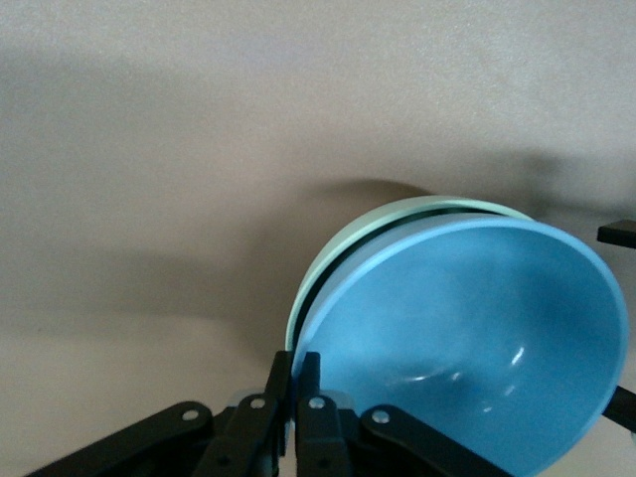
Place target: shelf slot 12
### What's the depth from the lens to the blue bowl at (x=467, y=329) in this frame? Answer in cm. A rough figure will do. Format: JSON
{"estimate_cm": 20}

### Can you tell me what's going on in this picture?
A blue bowl and a pale green one sit nested together on a plain light surface, with black gripper parts at the edges of the view.

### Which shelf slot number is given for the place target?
The place target is shelf slot 12.

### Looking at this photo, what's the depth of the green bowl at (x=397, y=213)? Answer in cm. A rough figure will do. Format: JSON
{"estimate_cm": 16}

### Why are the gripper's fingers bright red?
They aren't red; they're black.

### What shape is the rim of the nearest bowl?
Round, like an oval here

